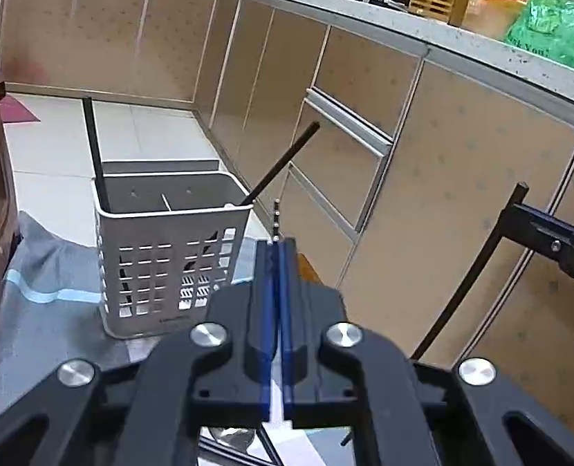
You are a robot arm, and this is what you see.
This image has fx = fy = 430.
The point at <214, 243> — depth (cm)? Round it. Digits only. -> 40
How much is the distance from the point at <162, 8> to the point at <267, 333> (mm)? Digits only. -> 2282
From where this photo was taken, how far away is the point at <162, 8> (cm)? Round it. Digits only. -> 193
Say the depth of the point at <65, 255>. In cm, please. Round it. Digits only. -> 48
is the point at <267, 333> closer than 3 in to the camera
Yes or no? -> No.
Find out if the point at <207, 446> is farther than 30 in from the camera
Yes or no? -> No.
